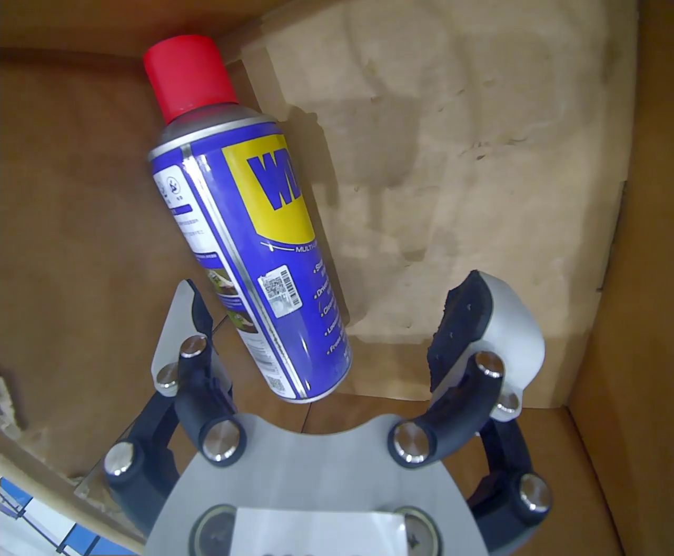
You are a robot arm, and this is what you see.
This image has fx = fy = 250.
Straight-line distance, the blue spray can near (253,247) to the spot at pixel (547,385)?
Around 23.0 cm, point to point.
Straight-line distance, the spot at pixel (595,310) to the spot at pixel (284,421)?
Around 22.7 cm, point to point.
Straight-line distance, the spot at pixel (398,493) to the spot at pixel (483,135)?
Around 14.2 cm, point to point.
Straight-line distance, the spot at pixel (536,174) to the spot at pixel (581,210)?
Around 3.2 cm, point to point.
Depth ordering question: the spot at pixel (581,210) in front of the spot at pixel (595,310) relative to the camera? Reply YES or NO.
YES.
